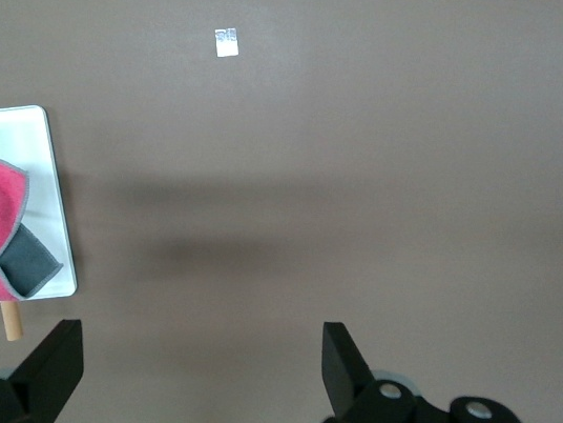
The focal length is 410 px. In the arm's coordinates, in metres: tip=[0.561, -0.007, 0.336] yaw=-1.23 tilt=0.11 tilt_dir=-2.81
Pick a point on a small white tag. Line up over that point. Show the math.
Small white tag: at (227, 43)
Spot straight below the gripper: (222, 171)
Error right in the image ≈ 0.009 m
Error up in the image ≈ 0.152 m
Image right, in the arm's axes = (cos(yaw), sin(yaw)) = (cos(-1.23), sin(-1.23)) = (0.334, -0.942)
Image up, in the arm's axes = (-sin(yaw), cos(yaw)) = (0.942, 0.334)
Move = error right · image right + error up · image up = 0.009 · (0.334, -0.942) + 0.152 · (0.942, 0.334) = (0.146, 0.042) m
Goal = tip + move = (0.561, -0.007) + (0.146, 0.042) = (0.707, 0.035) m
Length of the move = √(0.146² + 0.042²) = 0.152 m
Already lined up (within 0.02 m)? 0.152 ≥ 0.02, so no
